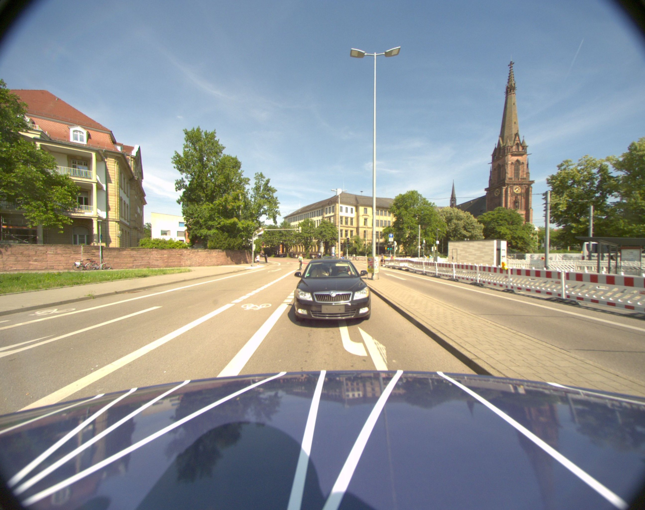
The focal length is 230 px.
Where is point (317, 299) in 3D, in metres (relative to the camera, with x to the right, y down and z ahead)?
(-0.12, 0.88, 4.78)

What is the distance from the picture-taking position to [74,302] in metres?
8.30

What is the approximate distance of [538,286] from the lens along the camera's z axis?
1191 cm

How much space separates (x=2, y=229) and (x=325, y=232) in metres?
56.7

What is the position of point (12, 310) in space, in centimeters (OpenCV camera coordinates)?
(-960, 164, 698)

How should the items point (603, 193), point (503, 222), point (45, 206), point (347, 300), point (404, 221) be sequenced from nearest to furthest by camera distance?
point (347, 300) < point (45, 206) < point (603, 193) < point (404, 221) < point (503, 222)

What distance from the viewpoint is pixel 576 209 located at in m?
41.1

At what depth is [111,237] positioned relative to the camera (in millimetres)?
31026

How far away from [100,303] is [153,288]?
3453 mm

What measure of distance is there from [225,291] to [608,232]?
57380mm

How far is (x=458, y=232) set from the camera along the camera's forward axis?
214ft

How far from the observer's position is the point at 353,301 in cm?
483

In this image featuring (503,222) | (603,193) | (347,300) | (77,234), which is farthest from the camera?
(503,222)

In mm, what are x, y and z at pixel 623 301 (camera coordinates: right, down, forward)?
(10867, 1592, 8210)

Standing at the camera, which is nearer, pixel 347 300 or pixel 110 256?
pixel 347 300

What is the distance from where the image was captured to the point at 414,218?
66319 mm

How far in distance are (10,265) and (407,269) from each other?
33.9 metres

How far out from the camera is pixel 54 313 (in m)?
7.18

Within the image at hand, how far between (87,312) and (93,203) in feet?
110

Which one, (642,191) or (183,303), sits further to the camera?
(642,191)

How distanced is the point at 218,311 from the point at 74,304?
5874 millimetres

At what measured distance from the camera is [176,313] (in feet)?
22.6

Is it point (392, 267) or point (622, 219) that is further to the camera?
point (622, 219)
